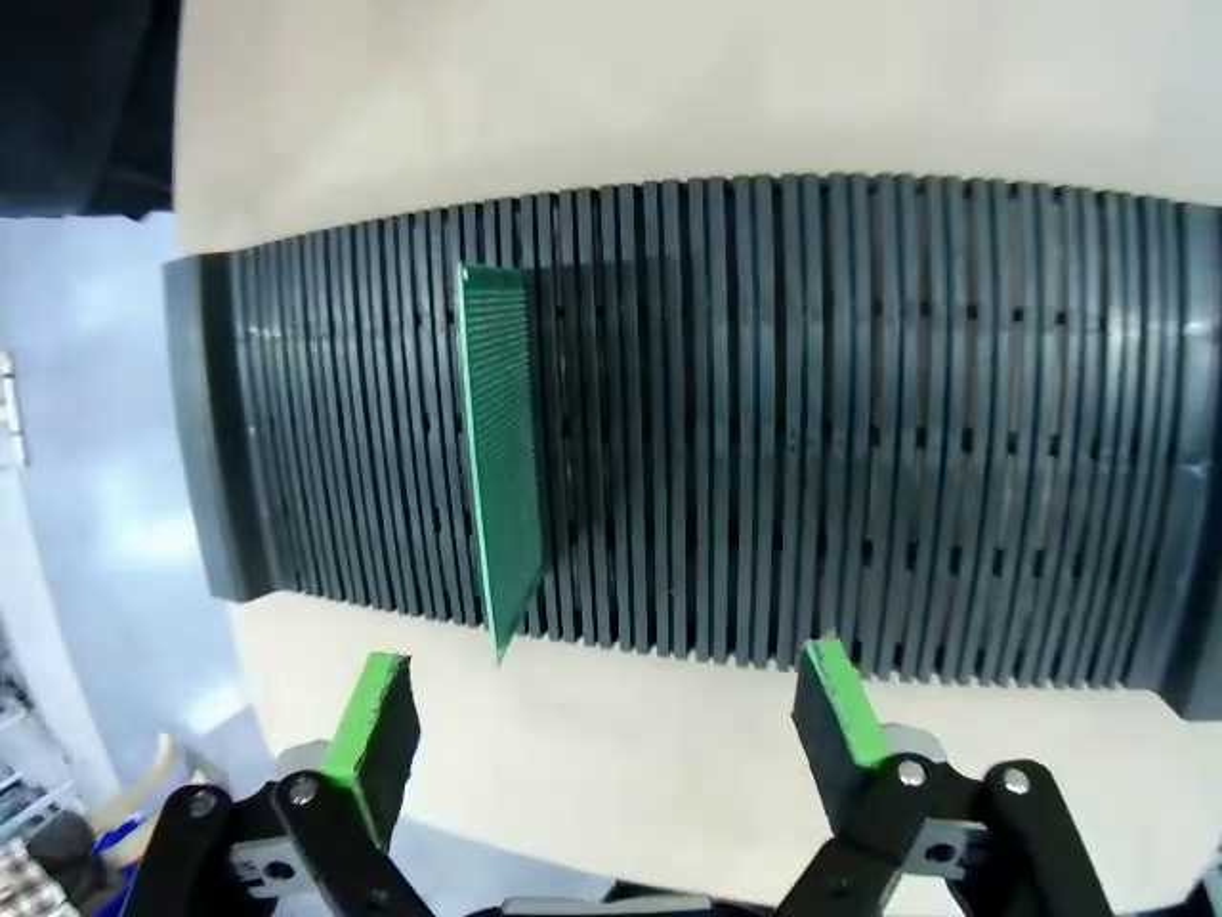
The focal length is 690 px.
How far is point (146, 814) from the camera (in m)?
2.078
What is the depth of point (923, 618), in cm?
22.8
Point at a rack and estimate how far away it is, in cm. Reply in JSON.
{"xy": [860, 423], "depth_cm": 21.9}
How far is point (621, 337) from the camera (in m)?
0.242
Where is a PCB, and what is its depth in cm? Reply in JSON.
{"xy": [501, 461], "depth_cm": 22.0}
